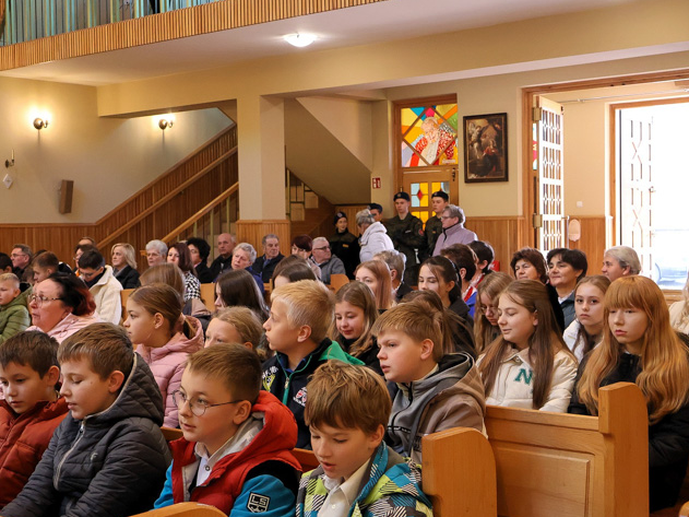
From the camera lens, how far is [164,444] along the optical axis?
2708 millimetres

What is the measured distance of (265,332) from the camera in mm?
3612

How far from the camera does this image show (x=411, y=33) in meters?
10.6

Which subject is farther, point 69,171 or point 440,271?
point 69,171

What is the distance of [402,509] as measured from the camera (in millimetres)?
2110

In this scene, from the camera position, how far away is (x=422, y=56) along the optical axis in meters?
10.8

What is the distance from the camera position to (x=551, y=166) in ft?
43.4

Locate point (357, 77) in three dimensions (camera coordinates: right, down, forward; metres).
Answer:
(0.16, -2.24, 11.38)

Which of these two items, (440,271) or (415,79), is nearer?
(440,271)

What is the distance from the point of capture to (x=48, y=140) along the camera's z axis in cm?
1389

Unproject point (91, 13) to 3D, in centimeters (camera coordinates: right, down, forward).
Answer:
(-317, -306, 1147)

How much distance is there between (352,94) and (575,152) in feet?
12.3

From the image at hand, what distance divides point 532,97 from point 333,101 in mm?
2899

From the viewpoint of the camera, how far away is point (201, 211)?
1382 centimetres

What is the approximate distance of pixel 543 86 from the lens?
12582 millimetres

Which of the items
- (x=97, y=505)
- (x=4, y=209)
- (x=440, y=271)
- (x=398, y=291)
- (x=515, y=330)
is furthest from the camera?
(x=4, y=209)

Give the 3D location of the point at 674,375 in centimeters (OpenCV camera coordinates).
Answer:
(115, 41, 321)

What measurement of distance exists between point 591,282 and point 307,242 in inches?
256

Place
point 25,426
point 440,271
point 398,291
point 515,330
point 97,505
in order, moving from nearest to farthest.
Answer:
point 97,505, point 25,426, point 515,330, point 440,271, point 398,291

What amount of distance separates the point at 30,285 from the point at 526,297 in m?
5.62

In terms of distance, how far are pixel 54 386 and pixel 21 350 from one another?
7.5 inches

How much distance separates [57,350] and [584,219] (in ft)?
40.5

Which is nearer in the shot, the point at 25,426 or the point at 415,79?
the point at 25,426
